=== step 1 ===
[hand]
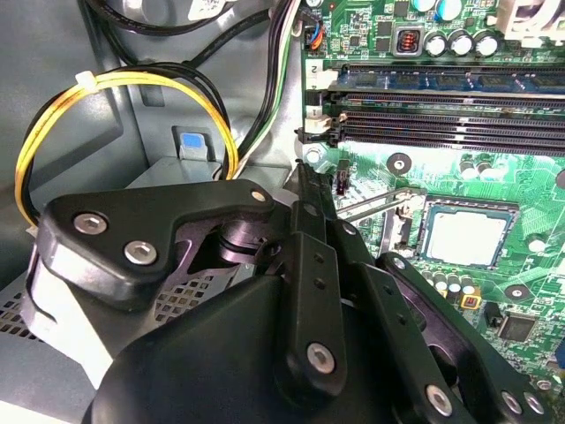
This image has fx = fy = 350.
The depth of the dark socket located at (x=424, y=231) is 18.8 cm.
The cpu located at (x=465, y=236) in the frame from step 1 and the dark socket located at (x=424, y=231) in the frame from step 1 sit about 2.0 cm from each other.
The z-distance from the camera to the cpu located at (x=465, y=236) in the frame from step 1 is 17.9 cm.
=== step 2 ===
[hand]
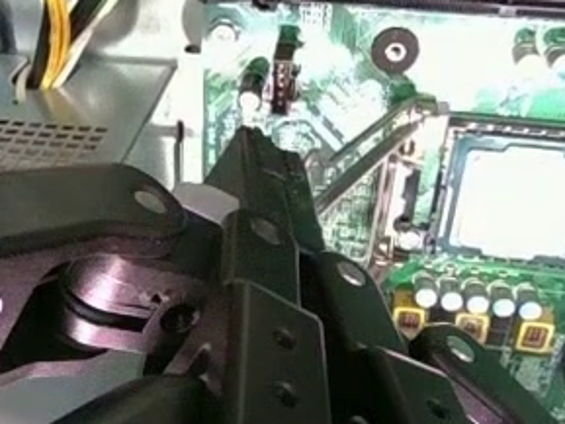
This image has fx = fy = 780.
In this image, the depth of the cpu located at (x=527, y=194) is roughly 21.0 cm.
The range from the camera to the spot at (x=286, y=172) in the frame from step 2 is 15.5 cm.
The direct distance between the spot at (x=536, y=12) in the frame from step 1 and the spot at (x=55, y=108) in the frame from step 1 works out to 16.0 cm.
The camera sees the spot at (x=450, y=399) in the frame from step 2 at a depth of 10.0 cm.
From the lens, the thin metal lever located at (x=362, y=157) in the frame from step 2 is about 21.6 cm away.
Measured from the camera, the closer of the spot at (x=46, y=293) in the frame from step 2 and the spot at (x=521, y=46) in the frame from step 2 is the spot at (x=46, y=293) in the frame from step 2.
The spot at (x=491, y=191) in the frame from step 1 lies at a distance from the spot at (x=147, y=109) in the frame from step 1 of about 19.5 cm.
